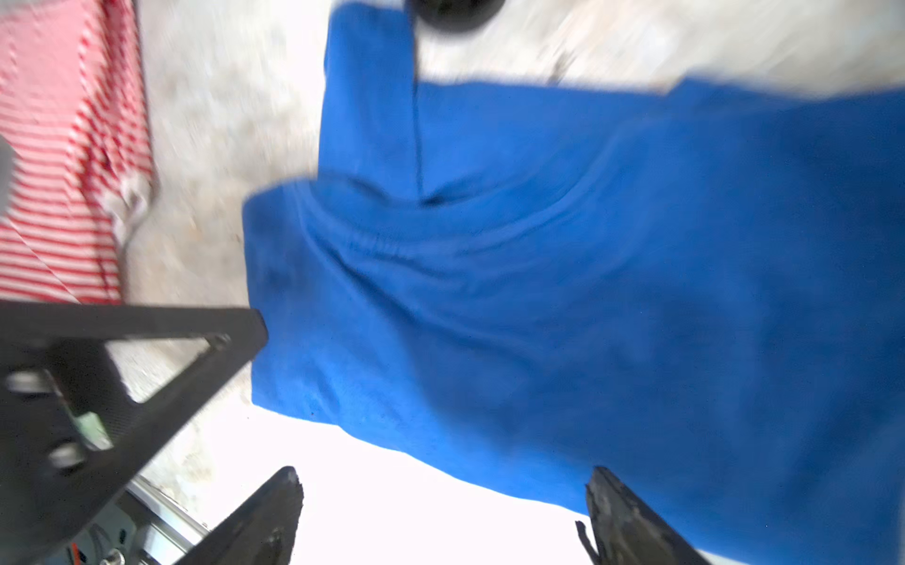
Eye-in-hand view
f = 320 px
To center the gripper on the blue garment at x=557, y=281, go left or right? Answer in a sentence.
With respect to the fingers, the blue garment at x=557, y=281 is located on the right.

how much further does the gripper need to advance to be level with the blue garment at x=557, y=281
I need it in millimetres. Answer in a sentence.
In the pointing direction, the distance still to close between the jaws and the blue garment at x=557, y=281 is 78 mm.

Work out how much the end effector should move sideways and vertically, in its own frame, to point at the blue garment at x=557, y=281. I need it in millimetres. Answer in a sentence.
To center the blue garment at x=557, y=281 on the tool axis, the gripper moves 60 mm to the right and 27 mm up.

